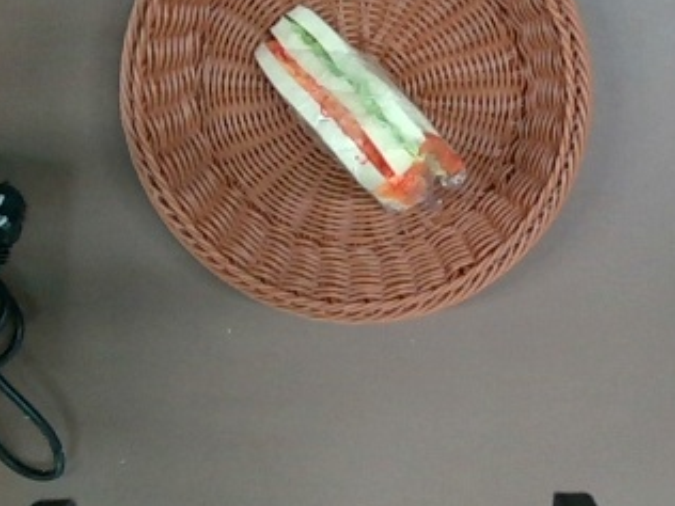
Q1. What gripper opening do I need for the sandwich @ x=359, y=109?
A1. 0.051 m

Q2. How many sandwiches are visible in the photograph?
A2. One sandwich

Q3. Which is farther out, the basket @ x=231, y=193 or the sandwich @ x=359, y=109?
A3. the basket

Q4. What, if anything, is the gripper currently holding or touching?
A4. Nothing

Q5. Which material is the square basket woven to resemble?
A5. The basket is round rather than square, and it has the appearance of brown wicker.

